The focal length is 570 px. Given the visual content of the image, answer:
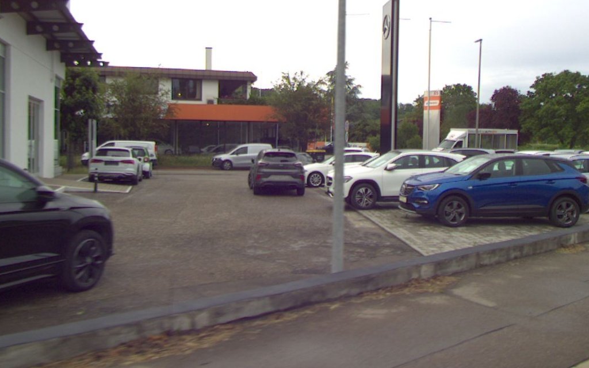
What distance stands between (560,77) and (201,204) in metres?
66.3

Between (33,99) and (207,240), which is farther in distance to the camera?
(33,99)

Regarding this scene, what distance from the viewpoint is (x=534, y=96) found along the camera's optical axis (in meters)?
72.1

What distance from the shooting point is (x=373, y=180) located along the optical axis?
15714mm

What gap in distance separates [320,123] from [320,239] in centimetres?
3218

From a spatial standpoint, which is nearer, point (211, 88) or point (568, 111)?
point (211, 88)

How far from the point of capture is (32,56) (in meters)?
18.1

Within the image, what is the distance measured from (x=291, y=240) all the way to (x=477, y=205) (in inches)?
186

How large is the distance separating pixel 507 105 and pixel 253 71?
39600mm

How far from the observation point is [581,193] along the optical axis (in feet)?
43.9

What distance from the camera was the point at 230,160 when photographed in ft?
129

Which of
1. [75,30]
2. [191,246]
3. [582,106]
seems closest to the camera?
[191,246]

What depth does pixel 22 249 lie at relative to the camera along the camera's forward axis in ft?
18.3

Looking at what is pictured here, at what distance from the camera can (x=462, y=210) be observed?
13051mm

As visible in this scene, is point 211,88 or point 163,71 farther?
point 211,88

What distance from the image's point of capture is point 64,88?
27.5m

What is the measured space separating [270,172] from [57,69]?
10.4 metres

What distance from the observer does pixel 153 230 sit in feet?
36.3

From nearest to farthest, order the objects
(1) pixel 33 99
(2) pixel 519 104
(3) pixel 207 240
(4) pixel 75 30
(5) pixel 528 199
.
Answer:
(3) pixel 207 240 < (5) pixel 528 199 < (4) pixel 75 30 < (1) pixel 33 99 < (2) pixel 519 104

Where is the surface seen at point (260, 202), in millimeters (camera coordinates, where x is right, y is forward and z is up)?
(-1006, 16664, -509)

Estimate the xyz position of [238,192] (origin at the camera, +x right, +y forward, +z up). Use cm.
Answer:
(-188, 1916, -28)

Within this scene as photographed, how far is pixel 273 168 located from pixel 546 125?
5973 centimetres

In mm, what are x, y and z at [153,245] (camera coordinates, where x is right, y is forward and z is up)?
(-2281, 9243, -960)
